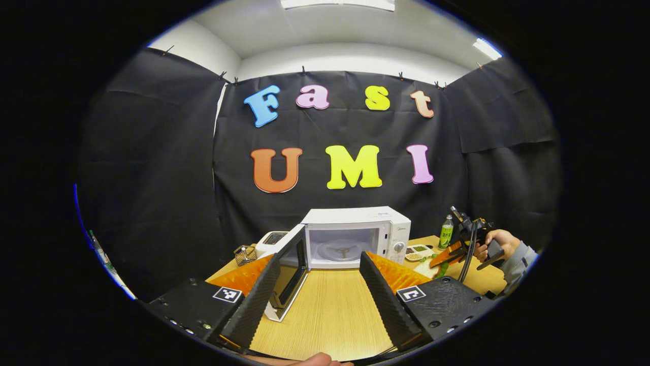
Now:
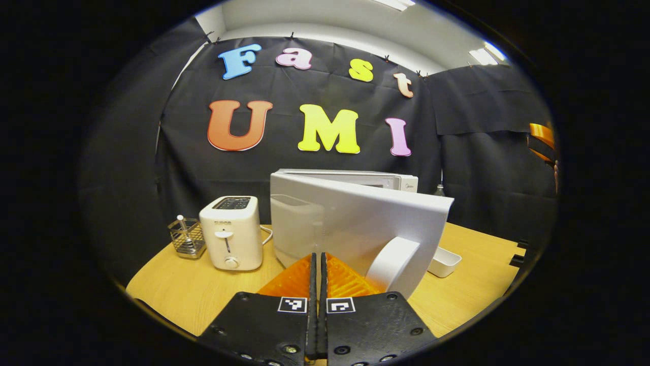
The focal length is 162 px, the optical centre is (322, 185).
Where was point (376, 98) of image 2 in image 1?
[395, 126]
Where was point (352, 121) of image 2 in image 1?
[373, 156]
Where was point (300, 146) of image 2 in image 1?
[329, 186]
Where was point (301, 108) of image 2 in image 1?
[327, 150]
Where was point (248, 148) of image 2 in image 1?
[287, 190]
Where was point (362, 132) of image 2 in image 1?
[384, 165]
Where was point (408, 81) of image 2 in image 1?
[427, 98]
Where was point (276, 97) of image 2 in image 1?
[304, 142]
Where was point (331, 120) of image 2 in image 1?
[354, 158]
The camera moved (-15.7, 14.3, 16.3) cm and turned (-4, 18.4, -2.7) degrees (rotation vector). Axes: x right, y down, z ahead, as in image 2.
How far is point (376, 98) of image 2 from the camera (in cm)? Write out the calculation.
In image 1: (395, 126)
Lens distortion: too large to triangulate
Estimated depth ≈ 89.5 cm
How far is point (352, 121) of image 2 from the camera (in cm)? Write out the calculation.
In image 1: (373, 156)
Lens distortion: too large to triangulate
Estimated depth ≈ 86.4 cm
